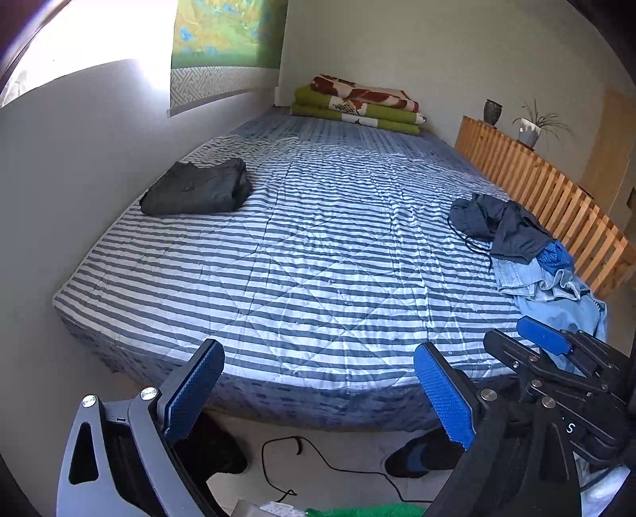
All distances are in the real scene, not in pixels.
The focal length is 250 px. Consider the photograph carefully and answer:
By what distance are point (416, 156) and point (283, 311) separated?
3.524 feet

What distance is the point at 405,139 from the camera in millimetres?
1351

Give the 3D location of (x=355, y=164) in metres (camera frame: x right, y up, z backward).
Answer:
(0.119, 0.359, -0.809)

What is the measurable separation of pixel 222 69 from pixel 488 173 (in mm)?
1534

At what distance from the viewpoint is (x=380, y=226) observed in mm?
531

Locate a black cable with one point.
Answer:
[359, 472]

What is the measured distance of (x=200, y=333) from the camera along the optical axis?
1.022 ft

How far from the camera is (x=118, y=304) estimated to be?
323 mm

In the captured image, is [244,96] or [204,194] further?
[244,96]

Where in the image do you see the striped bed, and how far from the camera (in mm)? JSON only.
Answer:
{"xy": [318, 255], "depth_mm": 441}

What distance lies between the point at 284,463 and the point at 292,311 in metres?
0.49

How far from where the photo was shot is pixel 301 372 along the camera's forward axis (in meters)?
0.29

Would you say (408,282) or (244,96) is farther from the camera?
(244,96)

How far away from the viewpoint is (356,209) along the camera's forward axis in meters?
0.57

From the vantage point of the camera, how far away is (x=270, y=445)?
1.775 feet

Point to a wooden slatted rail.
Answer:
(557, 199)

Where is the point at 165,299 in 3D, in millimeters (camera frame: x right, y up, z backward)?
(-256, -52, -345)

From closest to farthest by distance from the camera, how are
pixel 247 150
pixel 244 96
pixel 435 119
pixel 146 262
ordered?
1. pixel 146 262
2. pixel 247 150
3. pixel 244 96
4. pixel 435 119

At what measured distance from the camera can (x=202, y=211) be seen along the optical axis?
0.51 meters

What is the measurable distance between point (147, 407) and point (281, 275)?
0.34 m
